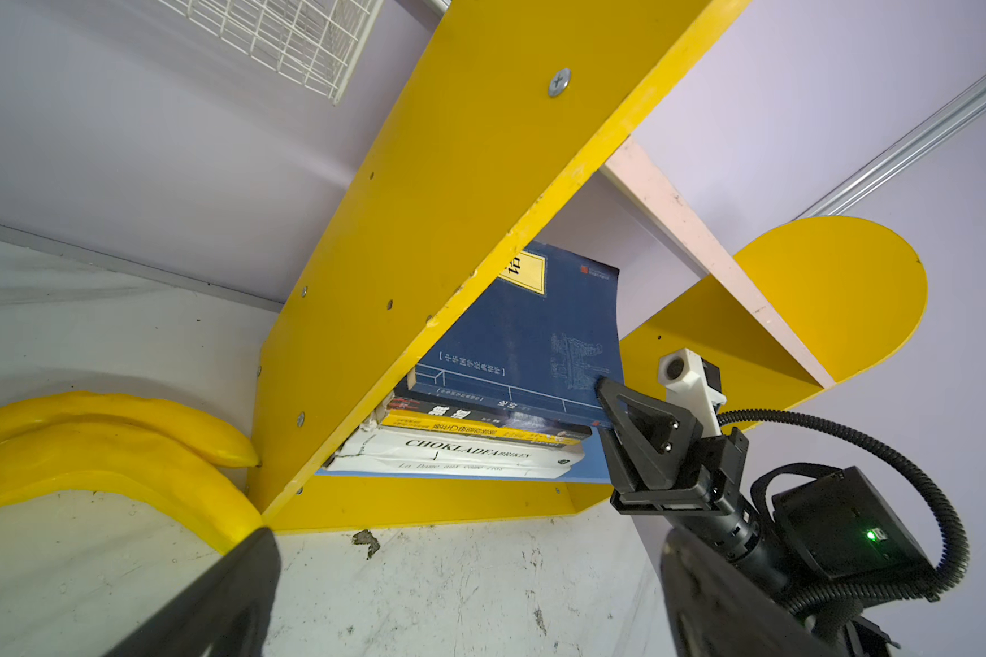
Operator: tcp to the white book at (381, 450) along the approach axis, how far
(Unit: centimeters) Digits only.
Robot: 14.9
Operator: Camera view: the white book at (381, 450) left or right of the gripper?
Robot: left
